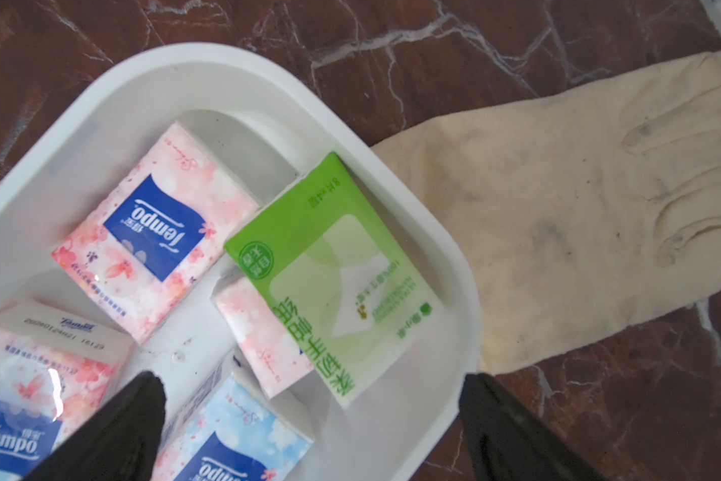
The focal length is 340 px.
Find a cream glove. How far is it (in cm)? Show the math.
Pixel: (572, 223)
Endpoints: (554, 95), (643, 322)
Apparent span = √((643 − 554)² + (322 − 95)²) = 244 px
Physical span ≈ 13.7 cm
Depth = focal length × physical span / apparent span = 340 × 13.7 / 244 = 19.1 cm
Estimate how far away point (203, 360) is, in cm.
17.4
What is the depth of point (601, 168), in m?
0.196
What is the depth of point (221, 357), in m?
0.175
